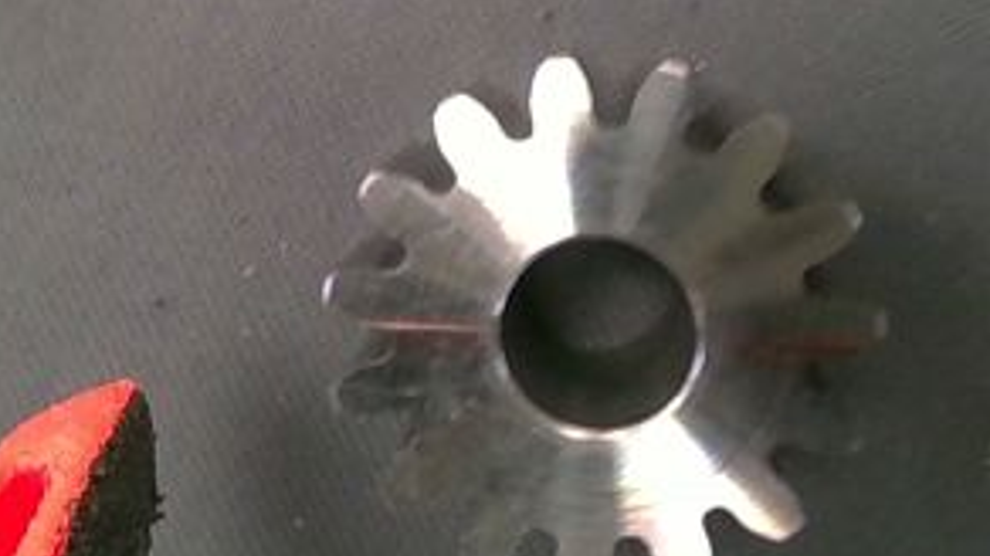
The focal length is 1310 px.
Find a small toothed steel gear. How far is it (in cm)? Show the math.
Location: (598, 320)
Edge pixels: (384, 236), (806, 413)
Apparent size = √((806 − 384)² + (413 − 236)²) = 458 px
Actual size ≈ 4.0 cm
Depth = focal length × actual size ÷ apparent size = 1310 × 4.0 ÷ 458 = 11.4 cm
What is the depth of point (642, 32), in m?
0.120
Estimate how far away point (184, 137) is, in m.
0.124
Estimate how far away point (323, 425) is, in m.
0.124
